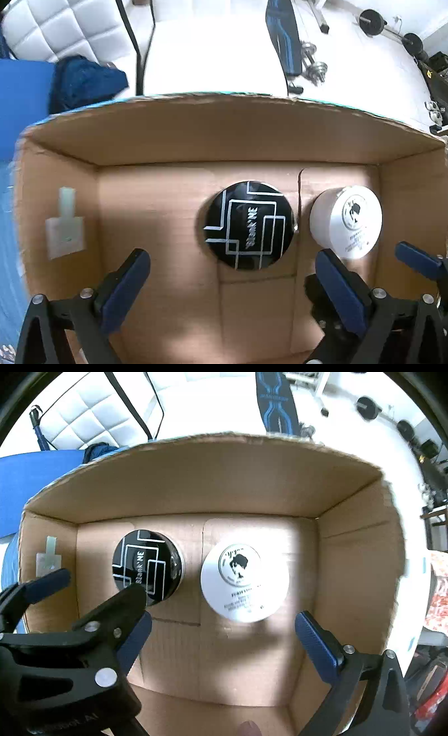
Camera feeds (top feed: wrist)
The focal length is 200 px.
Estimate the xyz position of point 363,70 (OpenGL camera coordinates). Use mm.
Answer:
(1063, 884, -1104)

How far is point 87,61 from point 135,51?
173mm

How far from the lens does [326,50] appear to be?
1082mm

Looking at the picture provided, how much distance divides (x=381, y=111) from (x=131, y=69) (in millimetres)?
1551

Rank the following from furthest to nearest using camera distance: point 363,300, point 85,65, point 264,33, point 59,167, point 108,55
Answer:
point 264,33
point 108,55
point 85,65
point 59,167
point 363,300

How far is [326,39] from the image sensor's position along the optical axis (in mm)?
1097

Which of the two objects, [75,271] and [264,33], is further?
[264,33]

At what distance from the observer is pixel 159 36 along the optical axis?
557 mm

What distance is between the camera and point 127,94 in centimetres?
53.5

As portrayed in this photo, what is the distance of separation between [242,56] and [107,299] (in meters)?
0.618

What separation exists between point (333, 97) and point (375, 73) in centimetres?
66.2

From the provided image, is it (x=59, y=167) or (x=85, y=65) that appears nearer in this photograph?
(x=59, y=167)

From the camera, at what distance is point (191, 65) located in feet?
1.705

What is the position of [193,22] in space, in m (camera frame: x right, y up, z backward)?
(-0.117, 0.594, -0.572)

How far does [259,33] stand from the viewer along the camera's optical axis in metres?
0.590

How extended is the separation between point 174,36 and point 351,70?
4.094 feet

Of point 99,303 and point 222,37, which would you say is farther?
point 222,37

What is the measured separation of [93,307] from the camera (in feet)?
0.177

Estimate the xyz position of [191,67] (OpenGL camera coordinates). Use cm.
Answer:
(-9.6, 33.5, -51.7)

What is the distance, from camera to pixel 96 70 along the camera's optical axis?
0.453 m

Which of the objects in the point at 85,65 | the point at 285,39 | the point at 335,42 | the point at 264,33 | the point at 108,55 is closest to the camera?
the point at 85,65

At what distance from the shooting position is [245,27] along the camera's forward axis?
1.931 ft

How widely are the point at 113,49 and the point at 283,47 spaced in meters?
0.862
